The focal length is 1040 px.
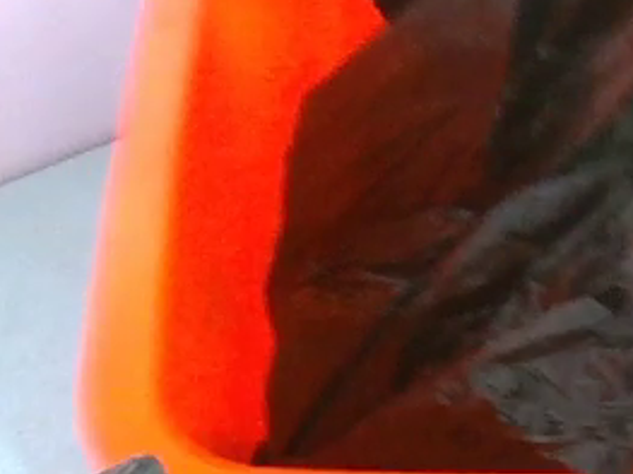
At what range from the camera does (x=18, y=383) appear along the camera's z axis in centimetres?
73.0

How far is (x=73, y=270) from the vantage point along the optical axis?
0.802 meters

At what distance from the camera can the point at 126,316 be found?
0.896 feet

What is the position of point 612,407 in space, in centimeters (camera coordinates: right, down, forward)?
(6.7, 3.9, 22.6)

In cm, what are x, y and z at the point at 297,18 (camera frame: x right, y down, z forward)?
(-0.6, -8.8, 43.7)

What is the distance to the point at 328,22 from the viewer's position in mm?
443

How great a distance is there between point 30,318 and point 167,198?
49.8cm

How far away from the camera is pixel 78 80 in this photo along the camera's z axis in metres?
0.857

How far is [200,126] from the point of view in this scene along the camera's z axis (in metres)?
0.352

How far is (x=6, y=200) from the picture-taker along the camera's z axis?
85.2 centimetres

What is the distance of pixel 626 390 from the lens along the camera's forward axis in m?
0.223

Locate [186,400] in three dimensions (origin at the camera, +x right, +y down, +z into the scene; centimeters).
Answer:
(-3.3, 4.2, 27.1)

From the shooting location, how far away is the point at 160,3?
0.378 m
